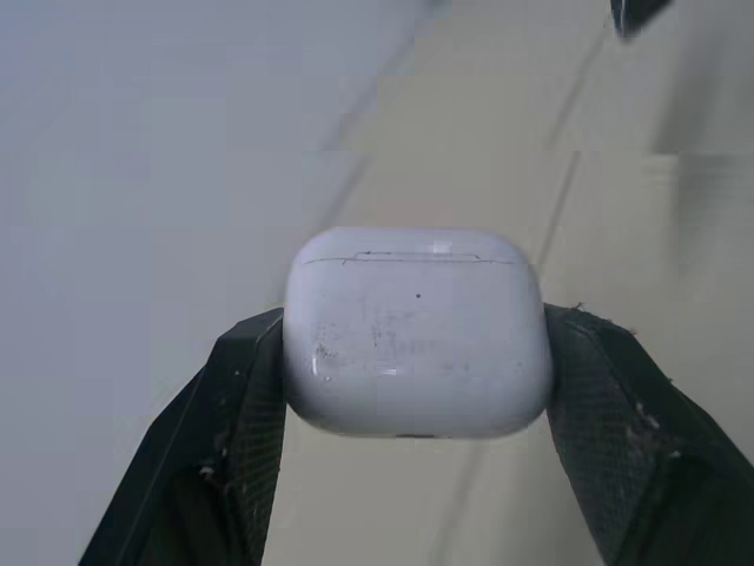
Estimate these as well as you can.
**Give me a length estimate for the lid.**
4.3 cm

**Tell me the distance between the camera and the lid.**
9.2 cm

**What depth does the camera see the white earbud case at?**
8.0 cm

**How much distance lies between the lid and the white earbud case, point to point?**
2.0 cm

